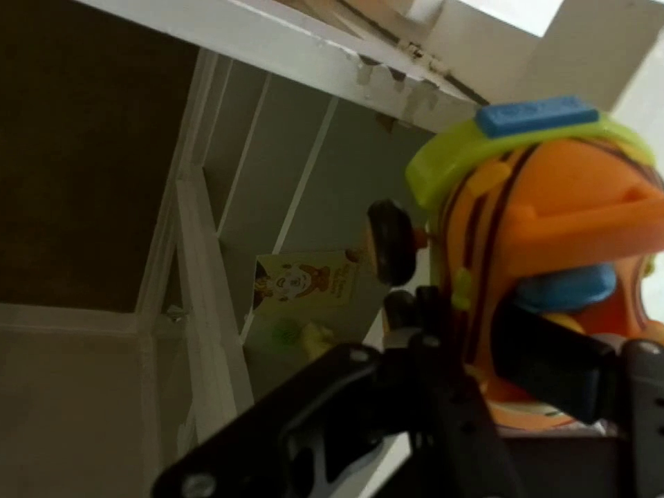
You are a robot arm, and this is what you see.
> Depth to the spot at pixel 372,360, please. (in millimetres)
117
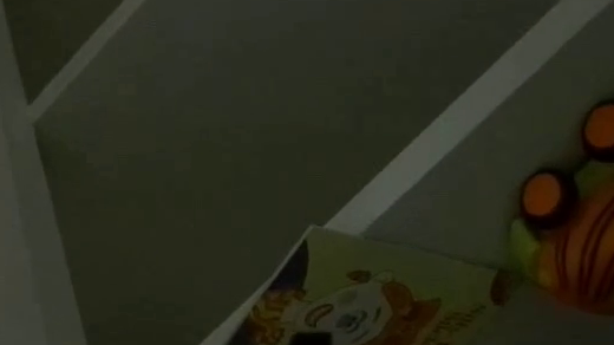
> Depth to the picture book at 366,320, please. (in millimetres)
424
